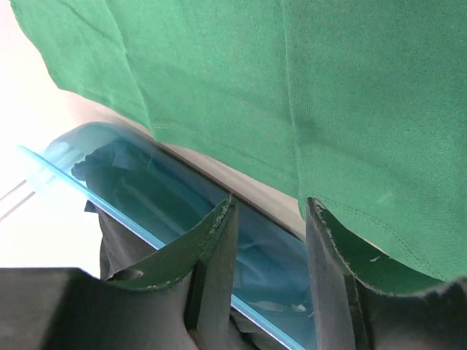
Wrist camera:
lateral correction for the cloth at (375,77) = 39 millimeters to the right.
camera range to the cloth at (375,77) = 136 millimeters.
